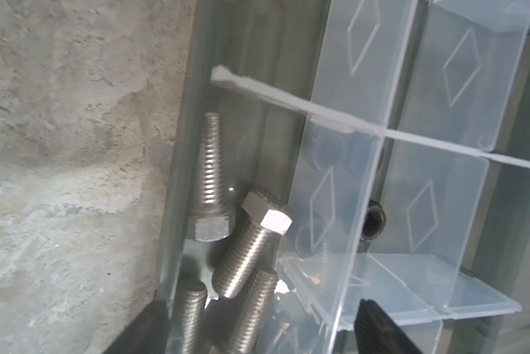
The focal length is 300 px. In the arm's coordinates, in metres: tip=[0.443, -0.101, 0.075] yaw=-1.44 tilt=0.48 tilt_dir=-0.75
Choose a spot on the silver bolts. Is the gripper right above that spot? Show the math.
Silver bolts: at (247, 248)
Going straight down, the gripper lands at: (217, 226)
Error right in the picture ≈ 0.010 m
Error up in the picture ≈ -0.005 m
Picture right, in the arm's axes = (cos(yaw), sin(yaw)) = (cos(-1.44), sin(-1.44)) = (0.130, -0.991)
Picture up, in the arm's axes = (-sin(yaw), cos(yaw)) = (0.991, 0.130)
Move = error right · picture right + error up · picture up = 0.010 · (0.130, -0.991) + (-0.005) · (0.991, 0.130) = (-0.004, -0.011) m
New position = tip + move = (0.443, -0.101) + (-0.004, -0.011) = (0.439, -0.112) m
Length of the move = √((-0.004)² + (-0.011)²) = 0.012 m
Lined up (within 0.02 m)? 0.012 < 0.02, so yes
